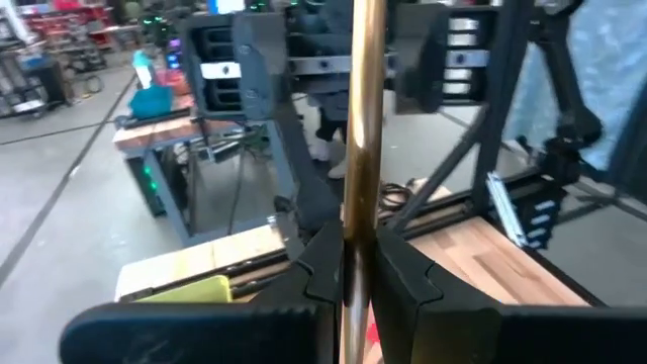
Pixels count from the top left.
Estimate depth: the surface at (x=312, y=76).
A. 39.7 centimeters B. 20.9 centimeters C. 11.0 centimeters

B

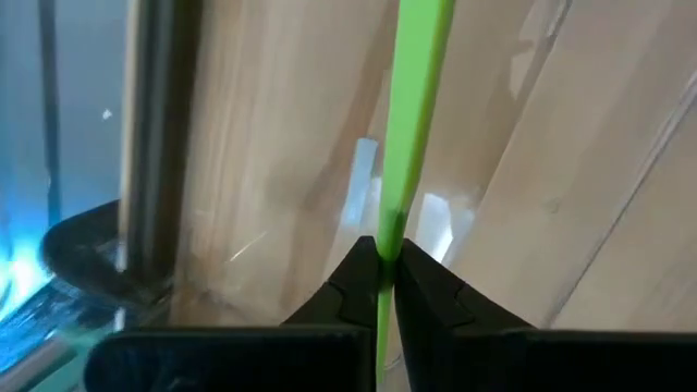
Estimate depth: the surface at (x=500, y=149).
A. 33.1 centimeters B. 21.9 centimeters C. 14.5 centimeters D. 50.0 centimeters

C

